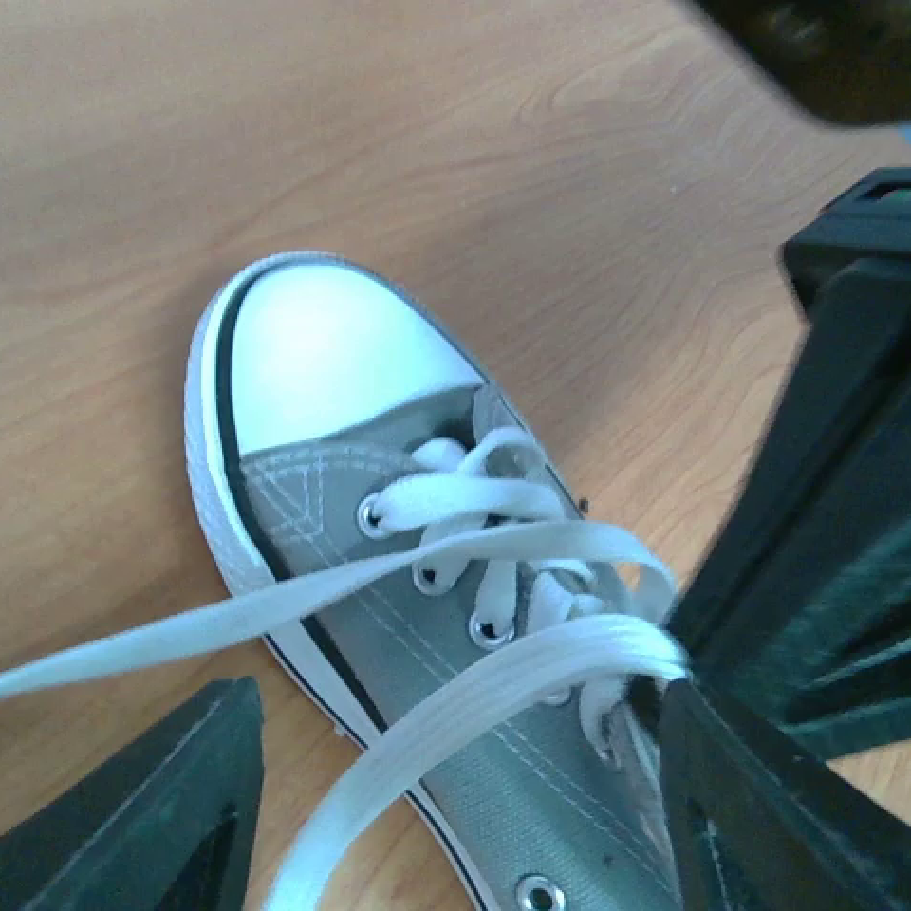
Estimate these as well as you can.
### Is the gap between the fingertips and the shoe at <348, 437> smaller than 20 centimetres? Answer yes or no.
yes

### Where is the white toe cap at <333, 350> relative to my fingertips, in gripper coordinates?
3.0 centimetres left, 2.2 centimetres up, 9.5 centimetres forward

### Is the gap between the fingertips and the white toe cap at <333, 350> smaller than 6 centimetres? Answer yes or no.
no

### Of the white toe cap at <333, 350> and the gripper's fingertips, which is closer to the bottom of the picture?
the gripper's fingertips

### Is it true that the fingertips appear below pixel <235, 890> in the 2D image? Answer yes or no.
no

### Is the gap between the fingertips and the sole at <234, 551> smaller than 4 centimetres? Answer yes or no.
no

